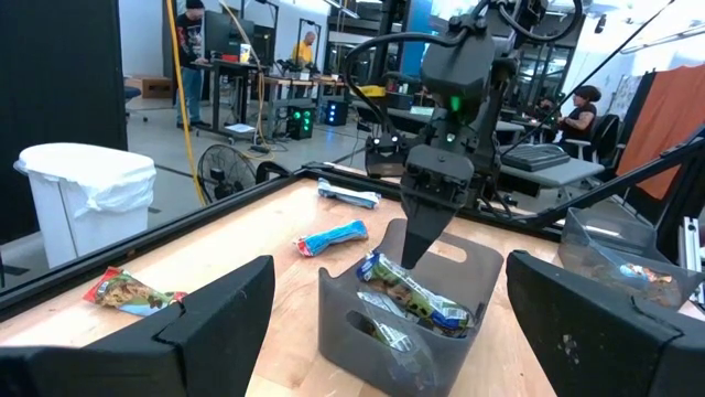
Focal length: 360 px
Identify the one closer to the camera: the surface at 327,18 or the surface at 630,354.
surface at 630,354
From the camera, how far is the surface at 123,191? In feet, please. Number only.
4.5
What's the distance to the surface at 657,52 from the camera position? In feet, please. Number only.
13.6
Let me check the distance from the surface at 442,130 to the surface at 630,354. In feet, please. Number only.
1.1
